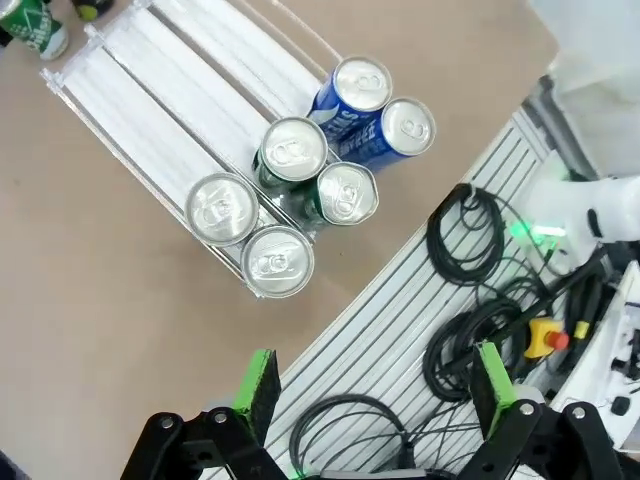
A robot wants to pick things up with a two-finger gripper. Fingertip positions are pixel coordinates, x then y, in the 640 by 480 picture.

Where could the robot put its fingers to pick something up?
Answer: [[89, 20], [99, 51]]

